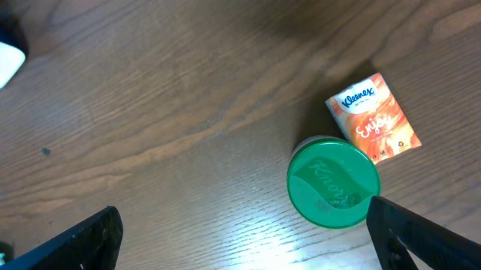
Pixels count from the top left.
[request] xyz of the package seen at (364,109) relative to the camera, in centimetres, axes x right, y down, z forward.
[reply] (11.3, -2.2, 21.6)
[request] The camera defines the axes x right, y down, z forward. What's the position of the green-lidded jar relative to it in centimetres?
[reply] (6.9, 3.0, 17.6)
